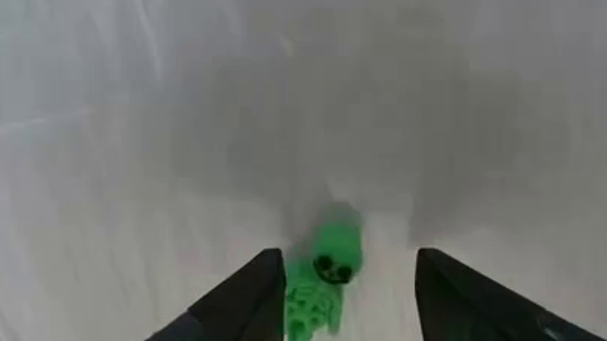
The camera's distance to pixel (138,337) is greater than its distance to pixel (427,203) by 2.5 centimeters.
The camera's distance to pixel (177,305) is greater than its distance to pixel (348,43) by 2.7 centimeters.
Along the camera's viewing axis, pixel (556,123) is 9.4 centimeters out.
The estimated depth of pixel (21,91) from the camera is 10.9 centimeters.
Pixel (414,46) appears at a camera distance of 9.4 centimeters.
